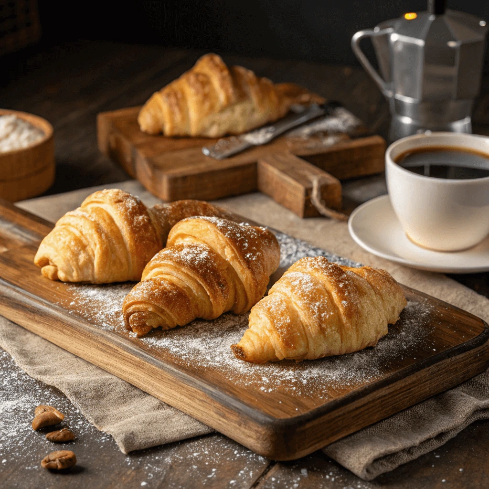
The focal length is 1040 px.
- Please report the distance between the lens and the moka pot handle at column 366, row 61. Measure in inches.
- 41.0 in.
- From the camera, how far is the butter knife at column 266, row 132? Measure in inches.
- 40.1 in.
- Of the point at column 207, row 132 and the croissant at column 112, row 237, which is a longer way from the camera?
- The point at column 207, row 132.
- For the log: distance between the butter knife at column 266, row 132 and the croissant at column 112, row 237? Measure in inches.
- 11.8 in.
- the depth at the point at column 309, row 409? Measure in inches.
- 26.0 in.
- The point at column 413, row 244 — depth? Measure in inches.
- 33.2 in.
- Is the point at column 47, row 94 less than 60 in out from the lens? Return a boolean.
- True
